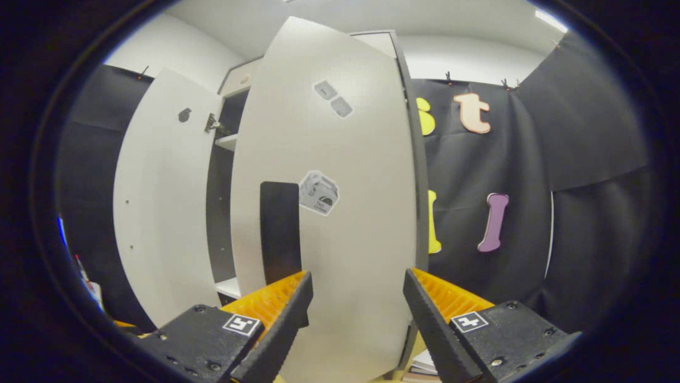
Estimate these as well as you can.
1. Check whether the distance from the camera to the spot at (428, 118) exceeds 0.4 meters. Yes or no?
yes
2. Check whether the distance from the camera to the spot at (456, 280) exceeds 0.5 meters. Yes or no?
yes
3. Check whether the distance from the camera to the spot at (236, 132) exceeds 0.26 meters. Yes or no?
yes
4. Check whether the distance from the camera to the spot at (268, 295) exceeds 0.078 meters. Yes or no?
yes
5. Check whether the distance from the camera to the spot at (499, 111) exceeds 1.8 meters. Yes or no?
no
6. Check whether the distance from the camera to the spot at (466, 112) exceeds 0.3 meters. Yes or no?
yes
